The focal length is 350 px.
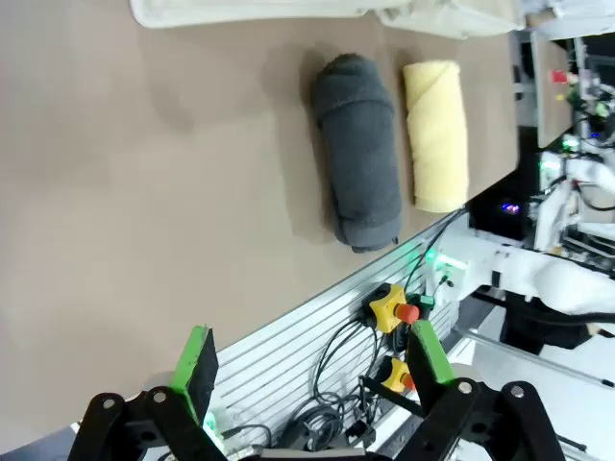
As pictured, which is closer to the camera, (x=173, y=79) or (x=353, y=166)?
(x=173, y=79)

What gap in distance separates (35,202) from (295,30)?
0.961ft

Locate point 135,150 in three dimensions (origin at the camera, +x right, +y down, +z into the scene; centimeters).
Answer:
(-13.7, -6.9, 24.9)

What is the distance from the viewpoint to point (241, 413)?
55.8cm

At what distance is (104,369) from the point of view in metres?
0.261

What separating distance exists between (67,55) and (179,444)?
0.888 feet

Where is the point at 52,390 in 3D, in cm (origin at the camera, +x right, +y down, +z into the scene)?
(-22.7, 13.7, 22.8)

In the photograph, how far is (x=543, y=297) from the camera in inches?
25.44

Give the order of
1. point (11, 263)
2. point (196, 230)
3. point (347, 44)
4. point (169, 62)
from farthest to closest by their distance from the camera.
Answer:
point (347, 44) → point (196, 230) → point (169, 62) → point (11, 263)

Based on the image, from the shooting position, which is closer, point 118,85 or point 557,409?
point 118,85

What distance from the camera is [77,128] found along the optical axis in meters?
0.215

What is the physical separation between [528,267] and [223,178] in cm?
72.3

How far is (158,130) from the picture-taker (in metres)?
0.258

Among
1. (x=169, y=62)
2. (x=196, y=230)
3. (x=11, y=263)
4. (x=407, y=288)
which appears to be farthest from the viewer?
(x=407, y=288)

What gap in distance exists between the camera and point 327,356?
2.221 feet

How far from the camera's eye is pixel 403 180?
483 millimetres

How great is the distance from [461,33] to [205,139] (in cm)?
47.0

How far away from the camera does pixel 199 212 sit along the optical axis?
0.976ft

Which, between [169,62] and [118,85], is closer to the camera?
[118,85]

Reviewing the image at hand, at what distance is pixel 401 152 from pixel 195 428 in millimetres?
452

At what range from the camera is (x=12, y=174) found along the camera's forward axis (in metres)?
0.188

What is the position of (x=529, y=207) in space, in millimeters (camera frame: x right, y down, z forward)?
(1249, -160, 1670)

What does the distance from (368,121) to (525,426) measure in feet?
0.964
